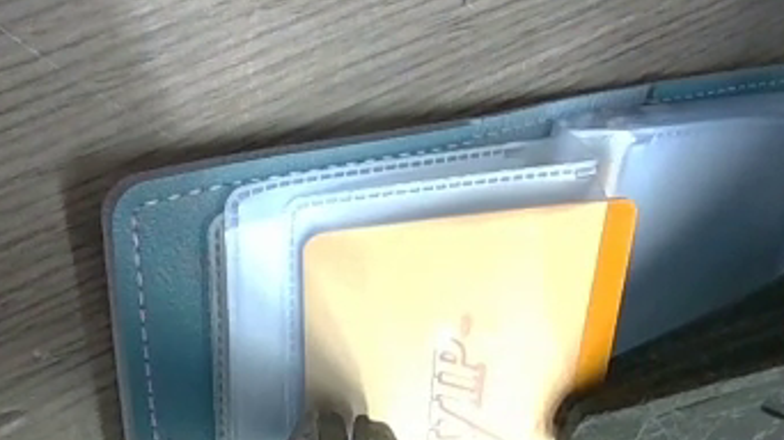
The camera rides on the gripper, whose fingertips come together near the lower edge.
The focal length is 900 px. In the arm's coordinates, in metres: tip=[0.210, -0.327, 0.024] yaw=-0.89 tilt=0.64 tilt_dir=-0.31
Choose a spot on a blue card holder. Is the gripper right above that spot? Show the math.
Blue card holder: pixel (166, 344)
Spot straight below the gripper: (308, 399)
Offset right in the picture: about -0.025 m
Offset up in the picture: about 0.022 m
Picture right, in the arm's axes = (cos(yaw), sin(yaw)) = (cos(-0.89), sin(-0.89)) = (0.629, -0.777)
Picture up, in the arm's axes = (-sin(yaw), cos(yaw)) = (0.777, 0.629)
Move = offset right * picture right + offset up * picture up = -0.025 * (0.629, -0.777) + 0.022 * (0.777, 0.629) = (0.001, 0.033) m
Target = tip + move = (0.210, -0.327) + (0.001, 0.033) = (0.211, -0.294) m
Length of the move = sqrt(0.001^2 + 0.033^2) = 0.033 m
Lined up (within 0.02 m)? 0.033 >= 0.02, so no
